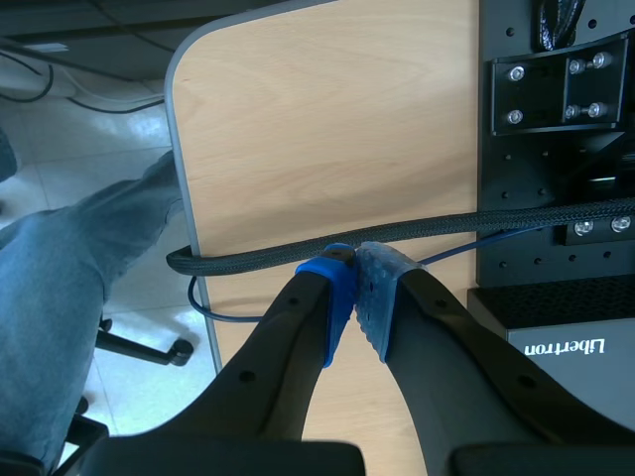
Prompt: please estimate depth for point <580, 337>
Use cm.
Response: Somewhere near 28.2cm.

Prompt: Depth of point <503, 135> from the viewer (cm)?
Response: Approximately 29.7cm.

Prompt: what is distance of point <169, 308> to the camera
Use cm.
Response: Close to 120.5cm.

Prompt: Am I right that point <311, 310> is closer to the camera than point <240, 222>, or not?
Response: Yes

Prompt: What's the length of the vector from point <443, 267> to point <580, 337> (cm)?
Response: approx 11.4cm

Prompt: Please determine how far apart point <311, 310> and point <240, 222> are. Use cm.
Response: Approximately 25.0cm.

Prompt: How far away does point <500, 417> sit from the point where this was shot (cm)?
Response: It's about 6.4cm away.

